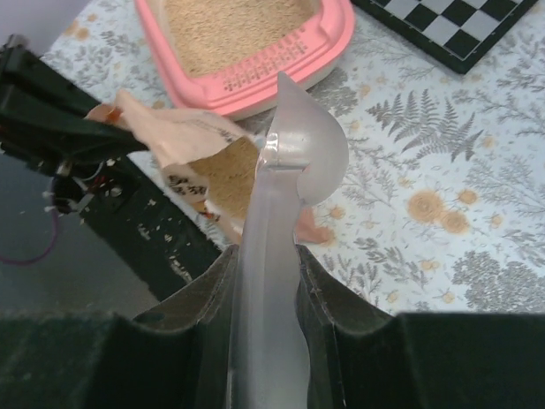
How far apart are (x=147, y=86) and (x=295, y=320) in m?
0.597

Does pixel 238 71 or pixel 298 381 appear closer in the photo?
pixel 298 381

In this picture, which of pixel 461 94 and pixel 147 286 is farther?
pixel 147 286

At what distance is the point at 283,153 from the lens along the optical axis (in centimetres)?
16.3

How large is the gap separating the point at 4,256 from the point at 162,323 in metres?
0.714

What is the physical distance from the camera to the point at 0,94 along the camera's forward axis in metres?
0.250

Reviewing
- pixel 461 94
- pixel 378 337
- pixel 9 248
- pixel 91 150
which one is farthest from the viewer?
pixel 9 248

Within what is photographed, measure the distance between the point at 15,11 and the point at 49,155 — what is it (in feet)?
1.779

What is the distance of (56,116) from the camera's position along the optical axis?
27.5cm

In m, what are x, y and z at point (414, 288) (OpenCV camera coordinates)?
(0.187, 0.110, 0.452)

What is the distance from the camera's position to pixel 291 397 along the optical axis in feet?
0.346

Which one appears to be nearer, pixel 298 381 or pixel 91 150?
pixel 298 381

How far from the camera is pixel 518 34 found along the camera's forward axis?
0.486 meters

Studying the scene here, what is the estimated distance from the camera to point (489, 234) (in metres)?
0.445

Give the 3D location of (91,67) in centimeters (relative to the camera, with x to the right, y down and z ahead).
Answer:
(-34.1, -25.8, 65.0)

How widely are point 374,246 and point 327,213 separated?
0.263 ft

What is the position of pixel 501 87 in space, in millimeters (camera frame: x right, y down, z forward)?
(316, -162, 477)

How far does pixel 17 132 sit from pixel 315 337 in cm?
30.1

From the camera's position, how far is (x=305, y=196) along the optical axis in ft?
0.533

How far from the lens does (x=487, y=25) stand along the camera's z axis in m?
0.478

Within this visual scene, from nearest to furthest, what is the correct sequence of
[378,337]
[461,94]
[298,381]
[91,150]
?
[378,337] < [298,381] < [91,150] < [461,94]

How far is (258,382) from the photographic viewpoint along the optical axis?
0.104 metres

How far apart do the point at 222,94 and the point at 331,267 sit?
0.277m
